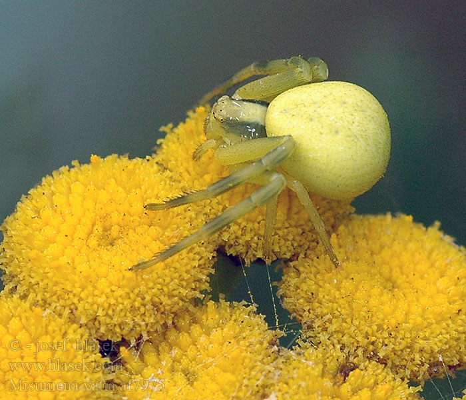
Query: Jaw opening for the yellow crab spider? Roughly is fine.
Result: 1 centimetre
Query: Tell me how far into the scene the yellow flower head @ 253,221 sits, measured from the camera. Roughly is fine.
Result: 4 centimetres
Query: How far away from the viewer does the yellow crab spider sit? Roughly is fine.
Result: 4 centimetres
